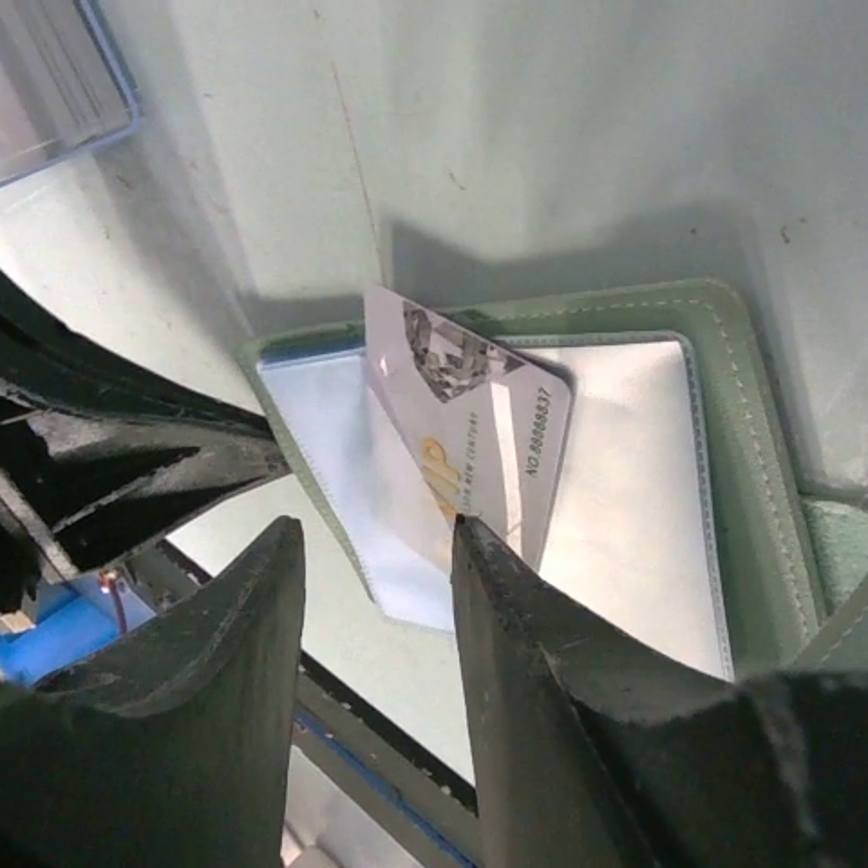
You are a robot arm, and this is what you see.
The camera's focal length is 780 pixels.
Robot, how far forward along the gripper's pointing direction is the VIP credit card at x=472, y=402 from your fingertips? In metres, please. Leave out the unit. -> 0.036
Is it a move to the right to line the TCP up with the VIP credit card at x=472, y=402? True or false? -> True.
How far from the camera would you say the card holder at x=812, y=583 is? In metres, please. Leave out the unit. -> 0.139
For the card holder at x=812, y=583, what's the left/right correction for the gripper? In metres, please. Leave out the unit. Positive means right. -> 0.078
